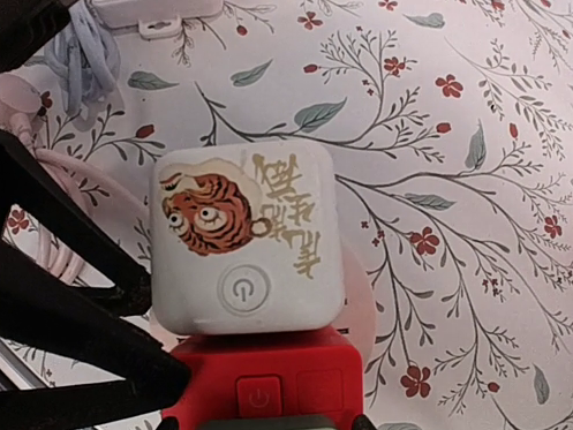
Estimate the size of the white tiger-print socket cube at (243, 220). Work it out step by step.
Physical span ≈ 5.4 cm
Endpoints: (239, 145), (251, 332)
Span in the image = √((251 - 239)² + (332 - 145)²) = 187 px
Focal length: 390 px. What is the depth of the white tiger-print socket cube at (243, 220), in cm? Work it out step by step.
Depth = focal length · physical span / span in the image = 390 · 5.4 / 187 = 11.3 cm
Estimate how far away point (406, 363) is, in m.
0.19
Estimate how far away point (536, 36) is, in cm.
20.7
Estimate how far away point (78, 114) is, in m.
0.22
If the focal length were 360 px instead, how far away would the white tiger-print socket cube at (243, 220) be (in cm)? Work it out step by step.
Depth = focal length · physical span / span in the image = 360 · 5.4 / 187 = 10.4 cm
